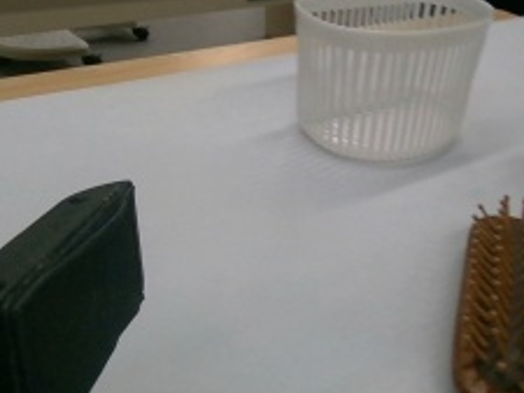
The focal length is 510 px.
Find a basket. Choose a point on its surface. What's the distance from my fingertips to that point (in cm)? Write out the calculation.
Where the fingertips would meet: pixel (353, 201), depth ≈ 11.2 cm
Basket: pixel (390, 68), depth ≈ 29.8 cm
Forward = object depth - fingertip depth = 29.8 - 11.2 = 18.6 cm
Right of the fingertips ≈ 3.9 cm
Down from the fingertips ≈ -6.7 cm
Distance = √(forward² + right² + down²) = √(18.6² + 3.9² + (-6.7)²) = 20.2 cm
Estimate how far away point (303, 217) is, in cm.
29.0
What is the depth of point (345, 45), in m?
0.293
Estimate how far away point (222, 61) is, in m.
0.519
